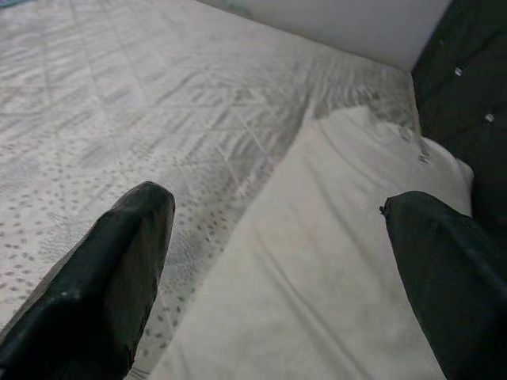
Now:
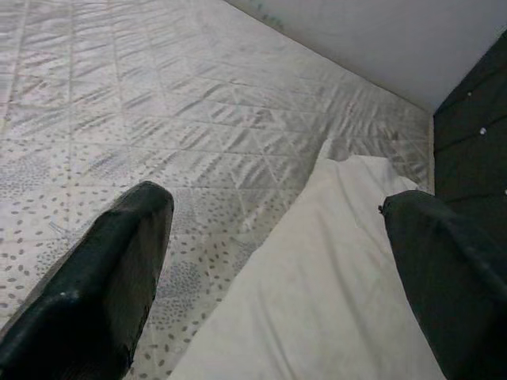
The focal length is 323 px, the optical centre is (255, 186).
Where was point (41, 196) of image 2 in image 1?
[36, 191]
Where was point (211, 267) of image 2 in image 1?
[211, 233]
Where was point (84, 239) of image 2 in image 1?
on the gripper
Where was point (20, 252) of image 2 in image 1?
[23, 241]
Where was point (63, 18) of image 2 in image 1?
[32, 33]
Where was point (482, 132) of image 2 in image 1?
[457, 73]
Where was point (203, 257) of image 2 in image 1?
[202, 225]
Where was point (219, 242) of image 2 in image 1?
[216, 210]
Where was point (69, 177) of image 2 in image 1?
[60, 171]
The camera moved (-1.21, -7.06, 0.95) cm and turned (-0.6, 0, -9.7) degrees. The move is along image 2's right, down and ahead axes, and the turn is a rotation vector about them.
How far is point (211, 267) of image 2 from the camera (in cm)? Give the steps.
Same point in image 1: (211, 233)
Lens distortion: small
With the camera's turn undone = (211, 233) rotated by (0.6, 0, 9.7) degrees = (204, 221)
Parallax in y = 221 - 267 = -46 px
Pixels from centre = 221 - 186 = 35 px
Depth = (focal length * move down - pixels from centre * move ahead) / parallax = (323 * (-7.06) - 35 * 0.95) / (-46) = (-2280.38 - 33.25) / (-46) = -2313.63 / (-46) = 50.3 cm
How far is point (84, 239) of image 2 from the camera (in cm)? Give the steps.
Same point in image 1: it moves with the camera, so can't triangulate
Depth by eye ≈ 6.7 cm
